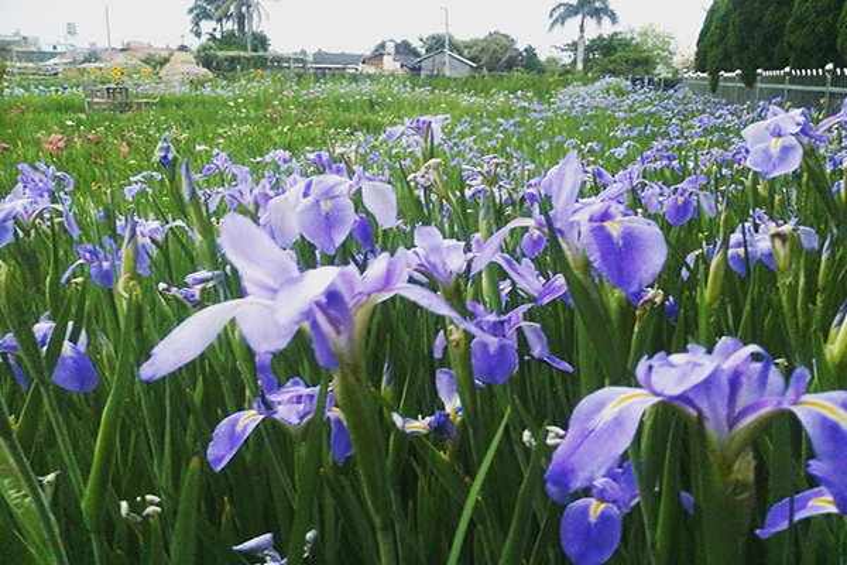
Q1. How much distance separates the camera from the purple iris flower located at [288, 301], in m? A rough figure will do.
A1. 0.46 meters.

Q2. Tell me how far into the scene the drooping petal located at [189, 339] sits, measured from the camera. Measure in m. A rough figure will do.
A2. 0.46 meters.

